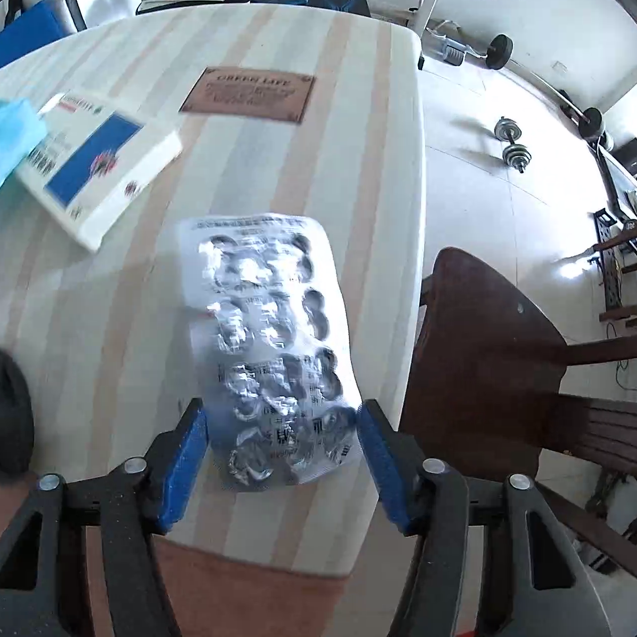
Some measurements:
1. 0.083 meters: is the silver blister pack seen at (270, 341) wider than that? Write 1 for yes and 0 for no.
0
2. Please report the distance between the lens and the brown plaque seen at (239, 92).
About 0.158 meters
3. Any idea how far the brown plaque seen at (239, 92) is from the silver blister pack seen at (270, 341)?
About 0.163 meters
